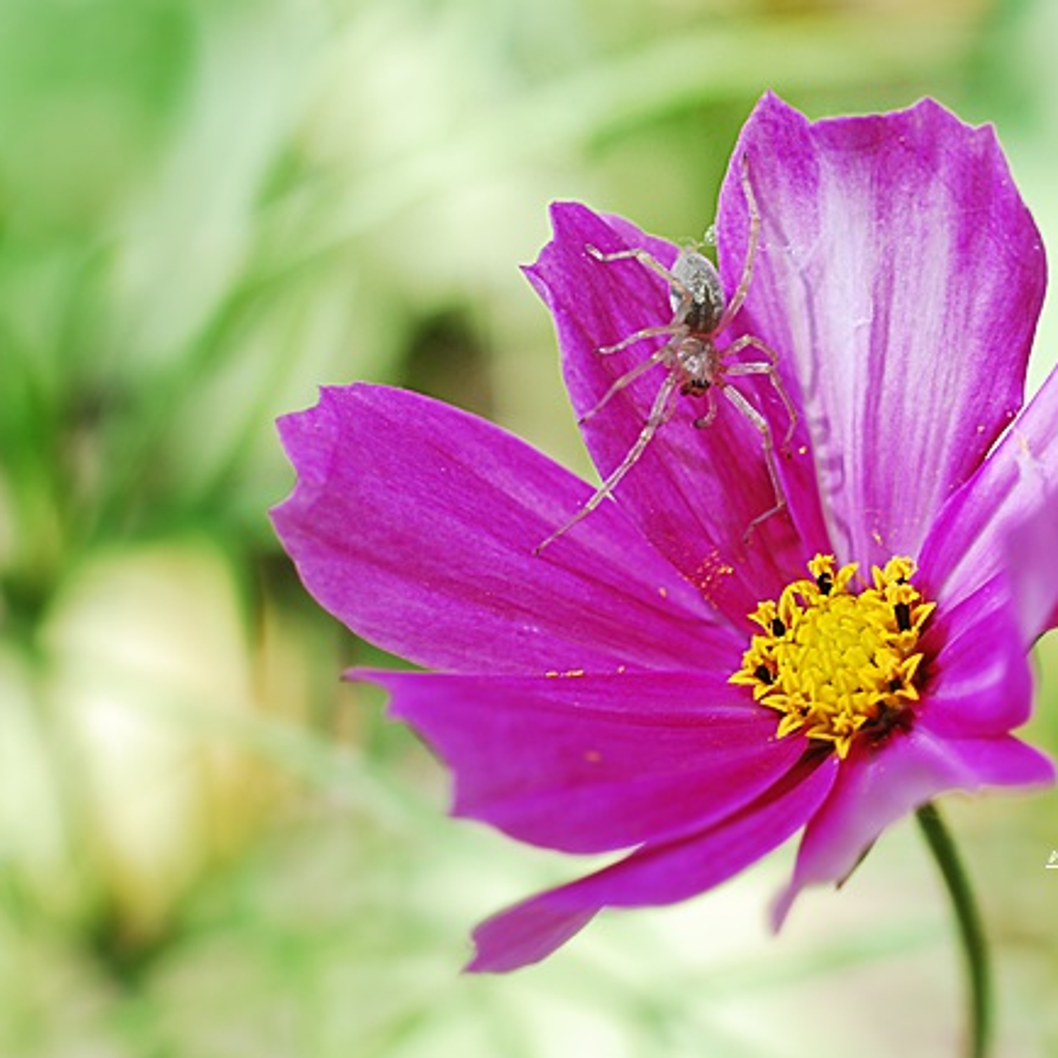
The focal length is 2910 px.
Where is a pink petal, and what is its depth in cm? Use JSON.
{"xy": [891, 301], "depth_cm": 18.2}
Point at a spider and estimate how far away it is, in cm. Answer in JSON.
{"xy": [695, 362], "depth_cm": 18.4}
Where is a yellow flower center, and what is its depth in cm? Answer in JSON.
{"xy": [839, 652], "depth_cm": 18.5}
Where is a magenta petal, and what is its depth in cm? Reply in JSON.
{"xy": [474, 542], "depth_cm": 17.9}
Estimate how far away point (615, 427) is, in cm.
18.7
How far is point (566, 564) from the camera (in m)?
0.18
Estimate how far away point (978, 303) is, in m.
0.18
